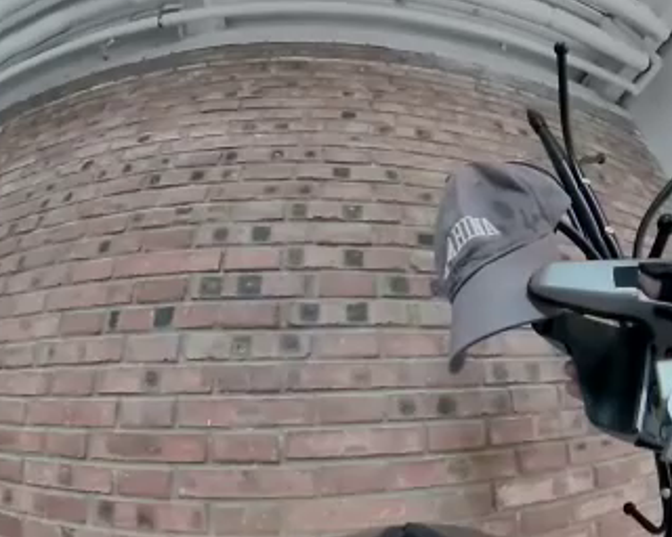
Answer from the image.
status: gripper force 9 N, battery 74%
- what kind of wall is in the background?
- A brick wall
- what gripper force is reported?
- 9 N
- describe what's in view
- A cap with lettering on the front is at the right, touching the gripper and next to a dark rack with knobbed ends. Behind it is a brick wall with scattered dark bricks, and pale pipes run along the top. A small dark rounded shape pokes in at the bottom edge.
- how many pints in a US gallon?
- 8 pints
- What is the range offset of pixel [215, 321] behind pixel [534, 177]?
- 28.6 cm
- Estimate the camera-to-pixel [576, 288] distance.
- 17.8 cm
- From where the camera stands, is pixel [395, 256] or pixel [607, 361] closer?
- Pixel [607, 361]
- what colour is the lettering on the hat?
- The lettering is white.
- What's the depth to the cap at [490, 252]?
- 26.6 cm
